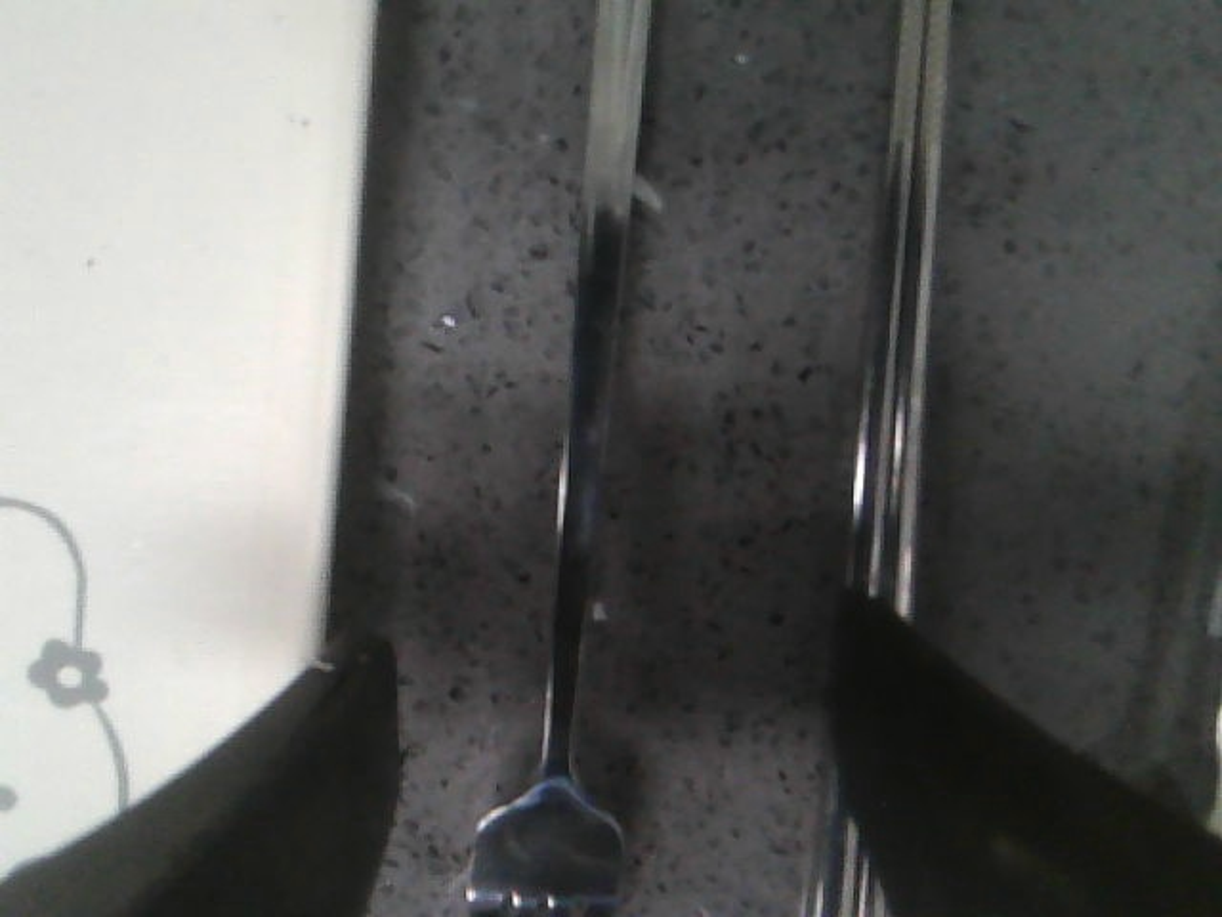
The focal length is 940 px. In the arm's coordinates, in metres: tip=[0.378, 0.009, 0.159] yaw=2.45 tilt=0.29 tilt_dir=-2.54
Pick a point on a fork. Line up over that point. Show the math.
Fork: pixel (583, 480)
Where the gripper would land: (606, 606)
Error right in the image: about -0.004 m
Error up in the image: about 0.022 m
Image right, in the arm's axes = (cos(yaw), sin(yaw)) = (cos(2.45), sin(2.45)) = (-0.770, 0.638)
Image up, in the arm's axes = (-sin(yaw), cos(yaw)) = (-0.638, -0.770)
Move = error right * image right + error up * image up = -0.004 * (-0.770, 0.638) + 0.022 * (-0.638, -0.770) = (-0.011, -0.019) m
Target = tip + move = (0.378, 0.009) + (-0.011, -0.019) = (0.367, -0.010) m
Distance to move = sqrt((-0.011)^2 + (-0.019)^2) = 0.022 m
Lined up before moving (within 0.02 m)? 0.022 >= 0.02, so no
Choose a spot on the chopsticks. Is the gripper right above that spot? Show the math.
Chopsticks: pixel (900, 344)
Where the gripper would land: (606, 606)
Error right in the image: about 0.049 m
Error up in the image: about 0.042 m
Image right, in the arm's axes = (cos(yaw), sin(yaw)) = (cos(2.45), sin(2.45)) = (-0.770, 0.638)
Image up, in the arm's axes = (-sin(yaw), cos(yaw)) = (-0.638, -0.770)
Move = error right * image right + error up * image up = 0.049 * (-0.770, 0.638) + 0.042 * (-0.638, -0.770) = (-0.065, -0.001) m
Target = tip + move = (0.378, 0.009) + (-0.065, -0.001) = (0.313, 0.008) m
Distance to move = sqrt((-0.065)^2 + (-0.001)^2) = 0.065 m
Lined up (within 0.02 m)? 0.065 >= 0.02, so no
